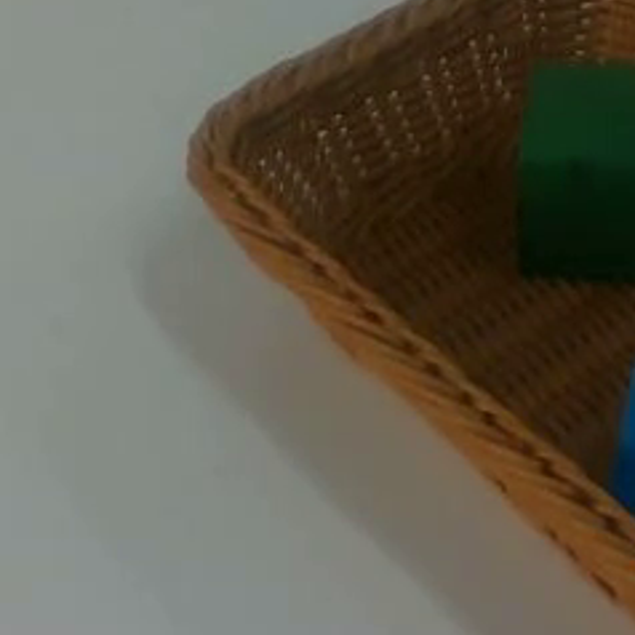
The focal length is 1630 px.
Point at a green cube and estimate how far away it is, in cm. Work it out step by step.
Pixel: (601, 124)
Endpoints: (594, 279), (602, 65)
Apparent size = √((602 - 594)² + (279 - 65)²) = 214 px
Real size ≈ 6.8 cm
Depth = focal length × real size / apparent size = 1630 × 6.8 / 214 = 51.8 cm
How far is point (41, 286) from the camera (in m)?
0.562
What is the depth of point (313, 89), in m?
0.527
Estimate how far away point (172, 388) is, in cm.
52.9
